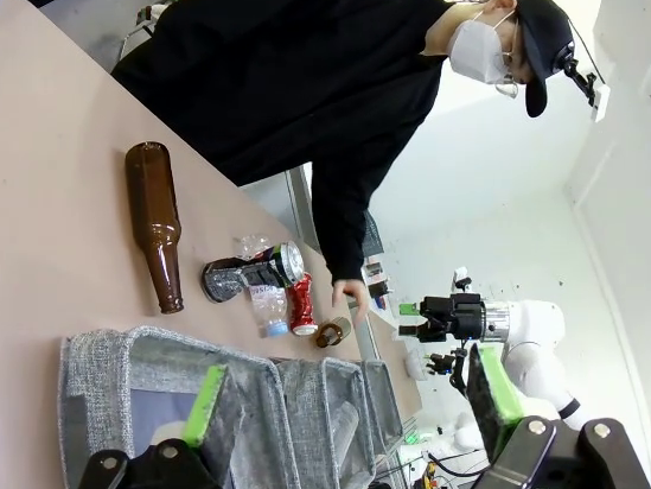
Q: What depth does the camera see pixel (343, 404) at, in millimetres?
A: Depth: 788 mm.
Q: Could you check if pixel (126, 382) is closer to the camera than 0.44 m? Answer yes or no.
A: yes
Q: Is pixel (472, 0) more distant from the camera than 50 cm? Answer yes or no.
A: yes
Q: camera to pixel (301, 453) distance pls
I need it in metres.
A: 0.522 m.
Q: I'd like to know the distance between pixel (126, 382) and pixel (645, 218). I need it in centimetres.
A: Just about 298.2 cm.
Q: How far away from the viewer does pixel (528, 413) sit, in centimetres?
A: Somewhere near 9.6 cm.
